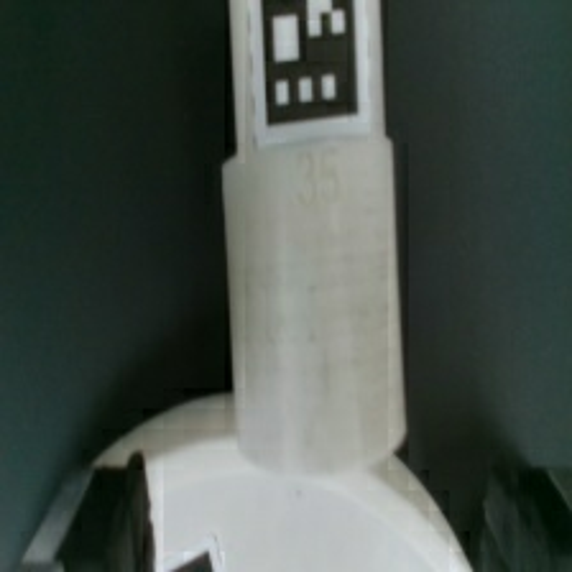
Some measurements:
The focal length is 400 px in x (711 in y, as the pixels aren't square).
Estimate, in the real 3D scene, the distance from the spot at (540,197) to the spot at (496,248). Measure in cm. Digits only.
1.6
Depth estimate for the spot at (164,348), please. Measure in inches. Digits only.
4.8
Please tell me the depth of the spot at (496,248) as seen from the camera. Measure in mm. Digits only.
127
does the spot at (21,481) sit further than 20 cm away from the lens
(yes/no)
no
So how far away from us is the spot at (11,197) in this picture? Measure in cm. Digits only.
11.5
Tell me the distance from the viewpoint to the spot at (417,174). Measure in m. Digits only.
0.123
